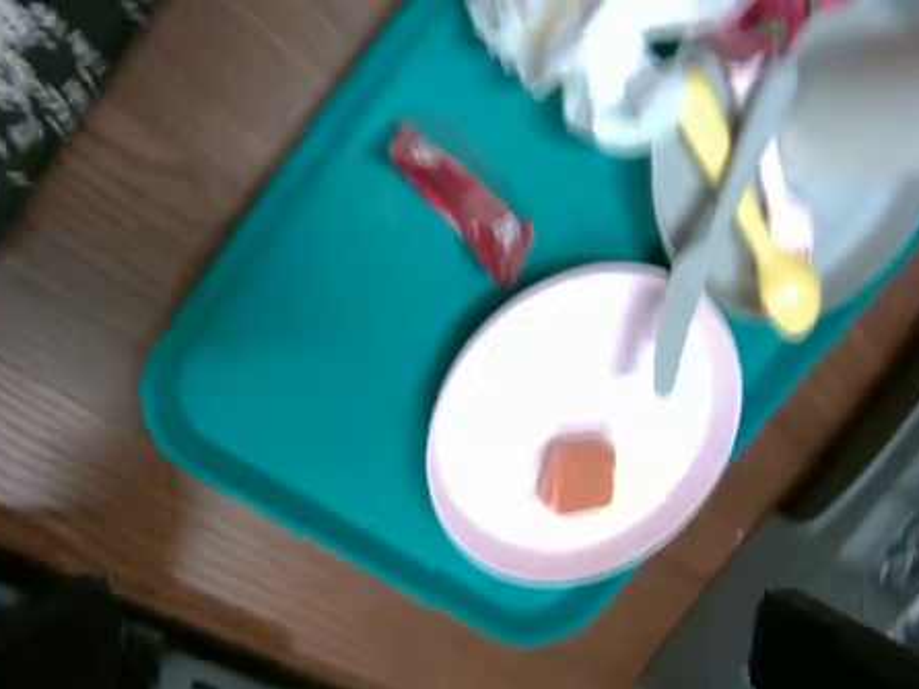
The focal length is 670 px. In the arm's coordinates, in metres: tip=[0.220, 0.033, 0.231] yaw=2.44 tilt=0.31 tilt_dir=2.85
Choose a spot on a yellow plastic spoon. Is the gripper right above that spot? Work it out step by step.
Yellow plastic spoon: pixel (790, 279)
Going straight down, the gripper lands at: (292, 282)
Offset right in the image ≈ 0.258 m
Offset up in the image ≈ -0.005 m
Image right, in the arm's axes = (cos(yaw), sin(yaw)) = (cos(2.44), sin(2.44)) = (-0.764, 0.645)
Image up, in the arm's axes = (-sin(yaw), cos(yaw)) = (-0.645, -0.764)
Move = offset right · image right + offset up · image up = 0.258 · (-0.764, 0.645) + (-0.005) · (-0.645, -0.764) = (-0.194, 0.170) m
Goal = tip + move = (0.220, 0.033) + (-0.194, 0.170) = (0.026, 0.203) m
Distance to move = √((-0.194)² + 0.170²) = 0.258 m
Lined up (within 0.02 m)? 0.258 ≥ 0.02, so no
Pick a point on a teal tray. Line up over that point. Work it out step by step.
Teal tray: pixel (345, 296)
Going straight down, the gripper lands at: (292, 282)
Offset right in the image ≈ 0.024 m
Offset up in the image ≈ -0.007 m
Image right, in the arm's axes = (cos(yaw), sin(yaw)) = (cos(2.44), sin(2.44)) = (-0.764, 0.645)
Image up, in the arm's axes = (-sin(yaw), cos(yaw)) = (-0.645, -0.764)
Move = offset right · image right + offset up · image up = 0.024 · (-0.764, 0.645) + (-0.007) · (-0.645, -0.764) = (-0.014, 0.021) m
Goal = tip + move = (0.220, 0.033) + (-0.014, 0.021) = (0.206, 0.054) m
Distance to move = √((-0.014)² + 0.021²) = 0.025 m
Lined up already (within 0.02 m)? 0.025 ≥ 0.02, so no
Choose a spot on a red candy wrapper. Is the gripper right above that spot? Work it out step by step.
Red candy wrapper: pixel (491, 227)
Going straight down, the gripper lands at: (292, 282)
Offset right in the image ≈ 0.092 m
Offset up in the image ≈ 0.025 m
Image right, in the arm's axes = (cos(yaw), sin(yaw)) = (cos(2.44), sin(2.44)) = (-0.764, 0.645)
Image up, in the arm's axes = (-sin(yaw), cos(yaw)) = (-0.645, -0.764)
Move = offset right · image right + offset up · image up = 0.092 · (-0.764, 0.645) + 0.025 · (-0.645, -0.764) = (-0.086, 0.040) m
Goal = tip + move = (0.220, 0.033) + (-0.086, 0.040) = (0.134, 0.073) m
Distance to move = √((-0.086)² + 0.040²) = 0.095 m
Lined up (within 0.02 m)? 0.095 ≥ 0.02, so no
